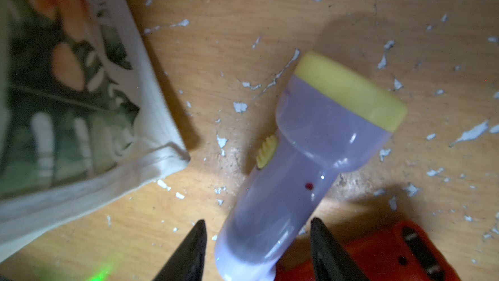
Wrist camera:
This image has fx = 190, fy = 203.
1. Moving sideways at a steady speed, the red flashlight at pixel (390, 256) would exit the picture quickest by heading which way, right or left?
A. right
B. left
A
2. If you slide a sheet of paper up over the printed photo from its bottom edge, which of the lilac flashlight at pixel (311, 152) or the red flashlight at pixel (390, 256) gets hidden first?
A. the lilac flashlight
B. the red flashlight
B
3. Copying the photo's arrangement of the red flashlight at pixel (390, 256) and the lilac flashlight at pixel (311, 152) onto a shelf, which side would the red flashlight at pixel (390, 256) occupy, right or left?
A. right
B. left
A
